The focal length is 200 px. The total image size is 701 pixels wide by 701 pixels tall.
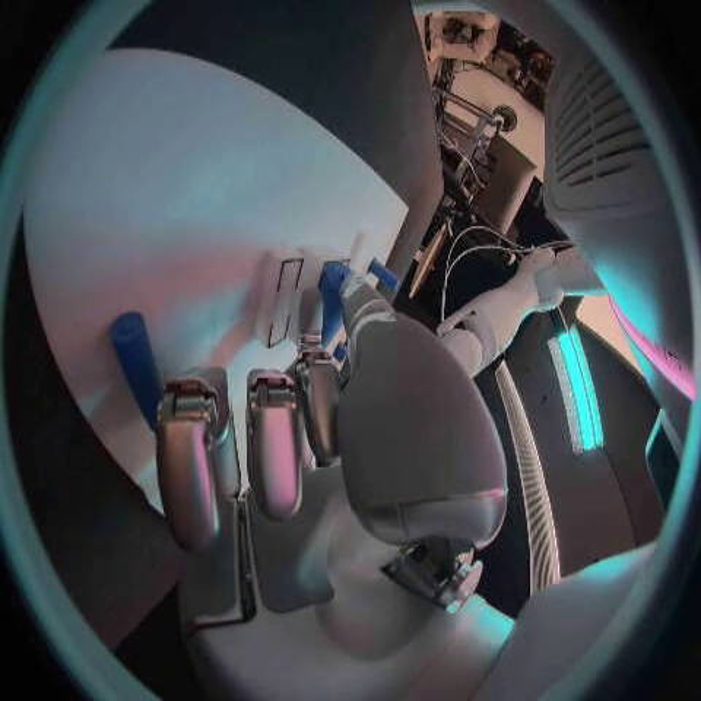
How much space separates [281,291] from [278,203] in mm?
43

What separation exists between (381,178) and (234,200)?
160 mm

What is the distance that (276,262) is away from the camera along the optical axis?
0.107 m

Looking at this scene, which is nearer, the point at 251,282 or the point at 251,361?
the point at 251,282

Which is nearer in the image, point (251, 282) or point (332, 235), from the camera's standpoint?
point (251, 282)

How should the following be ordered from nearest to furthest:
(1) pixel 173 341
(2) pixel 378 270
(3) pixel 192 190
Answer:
1. (3) pixel 192 190
2. (1) pixel 173 341
3. (2) pixel 378 270

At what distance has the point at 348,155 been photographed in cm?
11.9

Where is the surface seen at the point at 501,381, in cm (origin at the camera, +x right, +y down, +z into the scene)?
(243.6, 41.8, 250.5)

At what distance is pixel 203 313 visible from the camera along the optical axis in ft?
0.287

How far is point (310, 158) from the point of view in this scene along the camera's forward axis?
95mm

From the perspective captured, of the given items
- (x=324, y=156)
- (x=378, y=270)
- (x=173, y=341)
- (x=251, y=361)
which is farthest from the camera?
(x=378, y=270)

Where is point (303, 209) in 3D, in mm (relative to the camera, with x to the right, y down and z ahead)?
(-28, -72, 114)

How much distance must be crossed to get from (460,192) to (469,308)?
0.446m

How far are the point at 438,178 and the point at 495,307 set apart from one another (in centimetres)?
28.5

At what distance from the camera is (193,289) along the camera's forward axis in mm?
76

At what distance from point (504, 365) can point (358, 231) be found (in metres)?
3.438

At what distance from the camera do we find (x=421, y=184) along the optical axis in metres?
0.299

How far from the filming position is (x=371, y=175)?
6.20 inches

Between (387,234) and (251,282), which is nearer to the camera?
(251,282)

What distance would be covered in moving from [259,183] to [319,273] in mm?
66

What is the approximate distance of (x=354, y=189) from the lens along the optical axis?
0.147m

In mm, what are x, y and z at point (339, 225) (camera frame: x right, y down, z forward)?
(-6, -86, 158)

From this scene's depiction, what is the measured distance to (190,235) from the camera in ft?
0.207
